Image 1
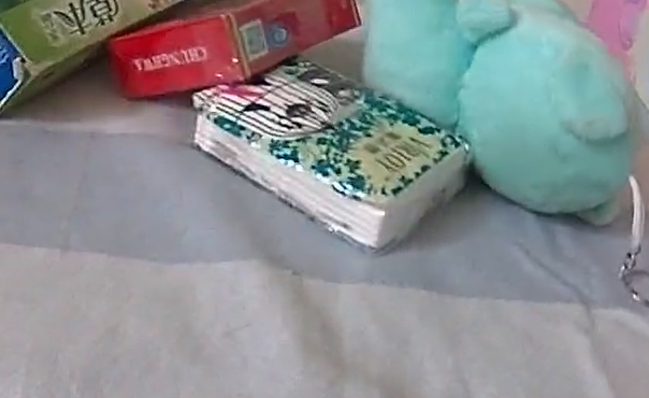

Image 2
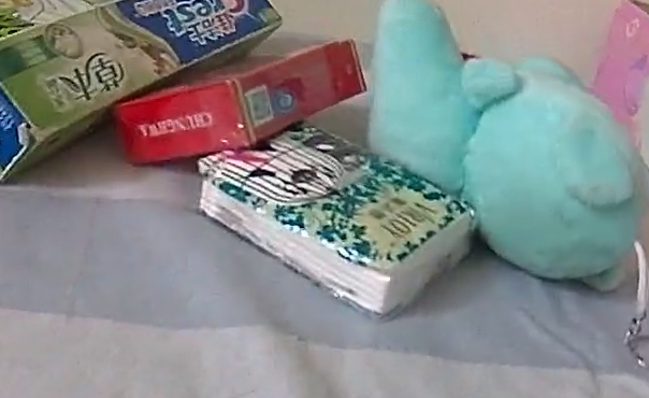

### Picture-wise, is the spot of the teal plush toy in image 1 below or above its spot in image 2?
Above.

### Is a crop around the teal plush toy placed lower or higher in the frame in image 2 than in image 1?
Lower.

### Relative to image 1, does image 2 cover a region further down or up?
Up.

